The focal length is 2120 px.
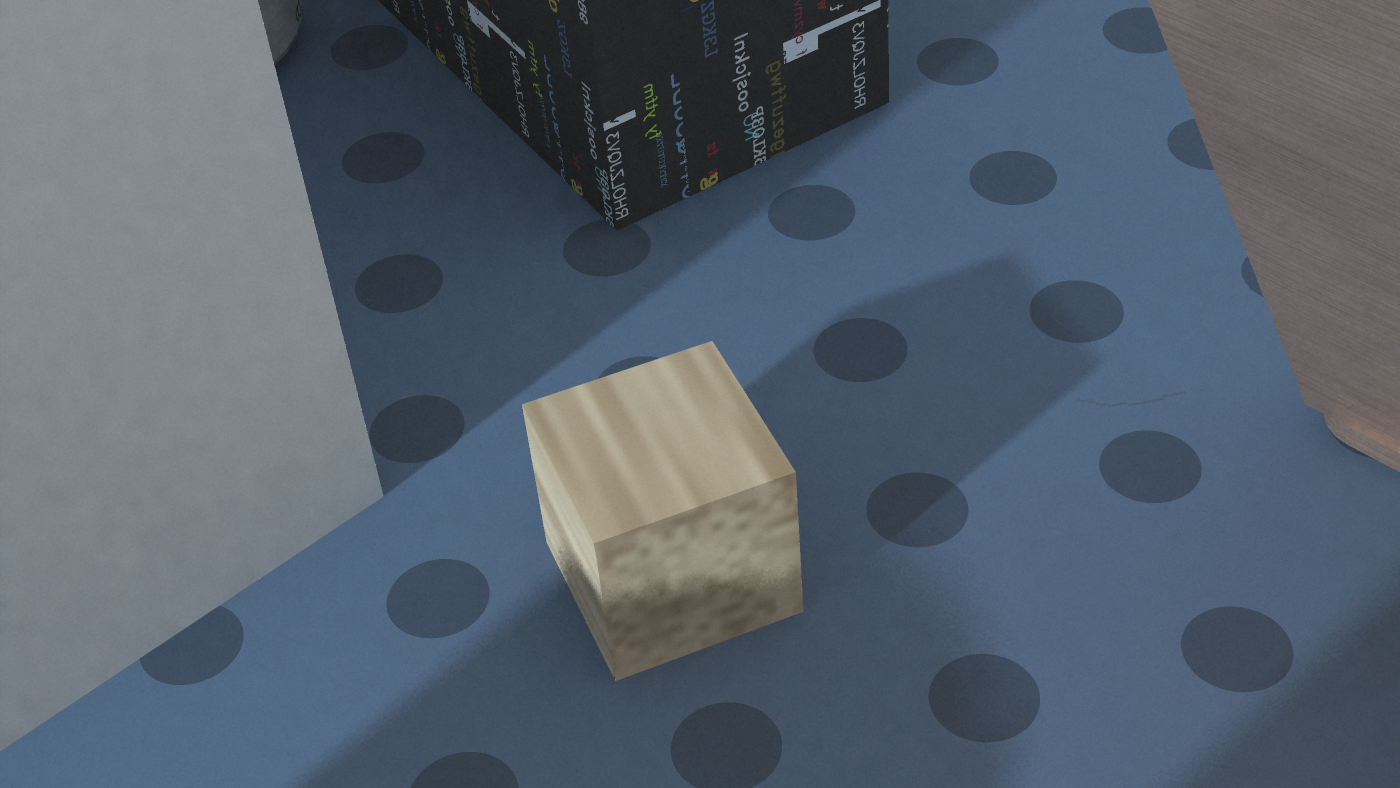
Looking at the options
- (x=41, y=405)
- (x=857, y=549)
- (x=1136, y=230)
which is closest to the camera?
(x=41, y=405)

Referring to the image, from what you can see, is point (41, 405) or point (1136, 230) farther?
point (1136, 230)

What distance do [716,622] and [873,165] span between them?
124mm

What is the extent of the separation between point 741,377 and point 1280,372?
0.095 metres

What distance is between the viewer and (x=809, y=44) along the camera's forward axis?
16.20 inches

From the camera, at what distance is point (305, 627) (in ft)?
1.131

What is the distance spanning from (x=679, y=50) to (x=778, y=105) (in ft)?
0.101

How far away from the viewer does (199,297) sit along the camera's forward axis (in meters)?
0.314

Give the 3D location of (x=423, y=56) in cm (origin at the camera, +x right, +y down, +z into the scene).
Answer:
(-6.0, -7.3, 45.9)

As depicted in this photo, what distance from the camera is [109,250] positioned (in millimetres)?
298

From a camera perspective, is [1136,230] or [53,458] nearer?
[53,458]

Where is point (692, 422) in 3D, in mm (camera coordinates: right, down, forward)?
(-1, 4, 326)

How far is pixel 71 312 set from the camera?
299mm

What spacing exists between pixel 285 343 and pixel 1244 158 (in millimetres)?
148

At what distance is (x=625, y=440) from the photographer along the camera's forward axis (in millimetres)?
325

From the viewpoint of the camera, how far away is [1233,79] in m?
0.254

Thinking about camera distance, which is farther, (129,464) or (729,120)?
(729,120)

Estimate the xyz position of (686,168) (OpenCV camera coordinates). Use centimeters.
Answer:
(-0.3, -4.4, 41.2)

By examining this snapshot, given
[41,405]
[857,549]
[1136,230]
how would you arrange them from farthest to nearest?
[1136,230] → [857,549] → [41,405]

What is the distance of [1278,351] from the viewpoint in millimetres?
375

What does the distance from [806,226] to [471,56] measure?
83 millimetres

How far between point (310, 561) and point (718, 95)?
12.0cm

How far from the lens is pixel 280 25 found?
17.77 inches
